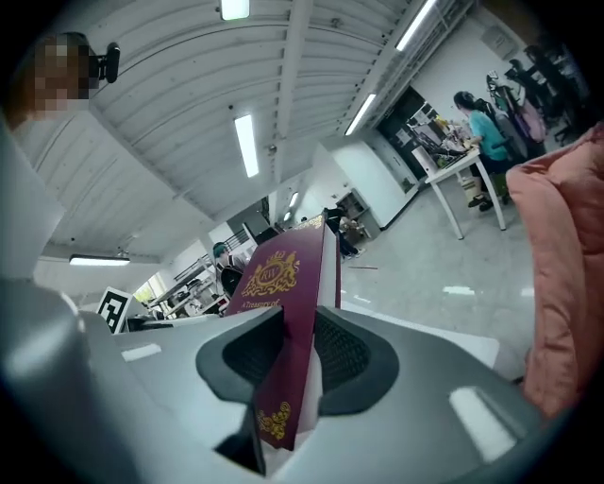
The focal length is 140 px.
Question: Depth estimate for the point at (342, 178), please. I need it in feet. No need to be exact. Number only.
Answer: 11

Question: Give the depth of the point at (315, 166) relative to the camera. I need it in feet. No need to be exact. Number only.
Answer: 13

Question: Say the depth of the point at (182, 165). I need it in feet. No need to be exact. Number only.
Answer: 5

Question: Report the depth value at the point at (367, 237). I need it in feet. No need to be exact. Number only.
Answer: 11

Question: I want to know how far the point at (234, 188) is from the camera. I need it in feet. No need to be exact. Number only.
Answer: 10

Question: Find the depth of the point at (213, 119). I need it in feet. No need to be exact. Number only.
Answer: 4

